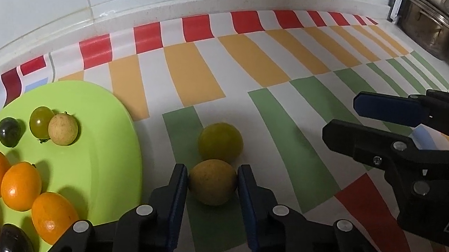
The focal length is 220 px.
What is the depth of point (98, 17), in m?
0.225
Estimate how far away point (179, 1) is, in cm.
24.8
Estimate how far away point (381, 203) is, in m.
0.113
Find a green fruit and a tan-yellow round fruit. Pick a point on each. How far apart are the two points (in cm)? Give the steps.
Green fruit: pixel (221, 141), depth: about 13.2 cm
Tan-yellow round fruit: pixel (213, 180), depth: about 11.2 cm
Gap in the image plane: about 2.0 cm
Depth gap = 13.2 - 11.2 = 2.0 cm
Straight-line distance = sqrt(gap in the image plane^2 + depth gap^2) = sqrt(2.0^2 + 2.0^2) = 2.8 cm
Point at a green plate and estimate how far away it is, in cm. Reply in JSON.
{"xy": [96, 171], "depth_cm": 12.6}
